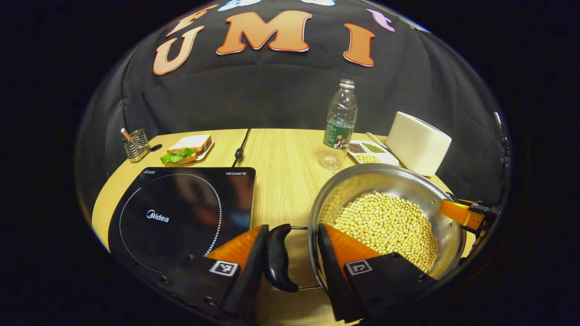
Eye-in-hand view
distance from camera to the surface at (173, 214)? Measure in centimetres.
13.6
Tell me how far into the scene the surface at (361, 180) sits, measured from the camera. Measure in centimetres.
21.7
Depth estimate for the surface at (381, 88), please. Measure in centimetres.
46.2
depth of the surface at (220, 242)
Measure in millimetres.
122
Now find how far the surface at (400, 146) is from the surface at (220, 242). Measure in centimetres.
53.5
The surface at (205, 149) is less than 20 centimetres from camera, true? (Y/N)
N
